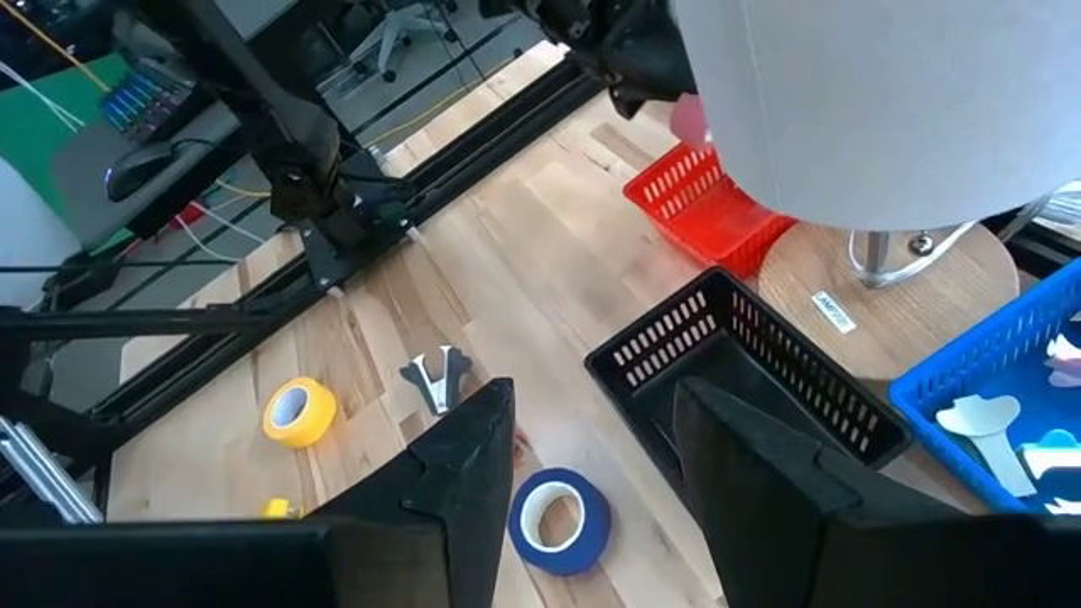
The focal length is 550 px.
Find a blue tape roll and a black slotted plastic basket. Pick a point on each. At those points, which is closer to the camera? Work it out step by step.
Blue tape roll: at (564, 559), depth ≈ 32.2 cm
Black slotted plastic basket: at (711, 335), depth ≈ 38.2 cm
Comparison: 32.2 < 38.2
Answer: blue tape roll
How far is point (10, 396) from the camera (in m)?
0.524
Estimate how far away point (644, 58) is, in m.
0.341
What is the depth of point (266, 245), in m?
0.717
